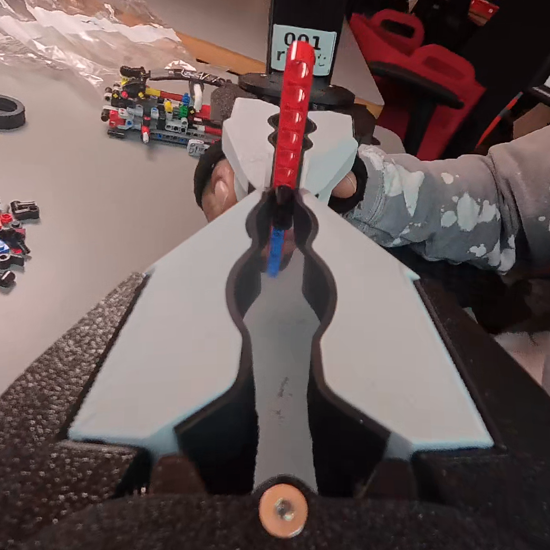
**Question:** need distance the red strip at [292, 114] to the spot at pixel [415, 185]
[A] 13 centimetres
[B] 19 centimetres
[C] 28 centimetres
**Answer:** [C]

**Question:** Range to the spot at pixel [414, 296]?
[A] 26 centimetres
[B] 13 centimetres
[C] 18 centimetres
[D] 9 centimetres
**Answer:** [D]

**Question:** i need the depth for the spot at pixel [37, 79]
[A] 89 centimetres
[B] 47 centimetres
[C] 168 centimetres
**Answer:** [B]

**Question:** Estimate the extra distance from the camera to the spot at pixel [415, 185] compared with the red strip at [292, 114].
[A] 25 centimetres
[B] 111 centimetres
[C] 53 centimetres
[D] 234 centimetres
**Answer:** [A]

**Question:** What's the range from the camera to the spot at pixel [173, 293]?
[A] 16 centimetres
[B] 9 centimetres
**Answer:** [B]

**Question:** Check whether the distance from the camera to the spot at pixel [66, 188] exceeds 20 centimetres.
[A] No
[B] Yes
**Answer:** [B]

**Question:** Compare the spot at pixel [166, 209] with the spot at pixel [33, 312]: which one is closer to the camera?
[A] the spot at pixel [166, 209]
[B] the spot at pixel [33, 312]
**Answer:** [B]

**Question:** How far apart, point to point, are the spot at pixel [66, 188] and the spot at pixel [33, 312]?
[A] 9 centimetres
[B] 13 centimetres
**Answer:** [B]

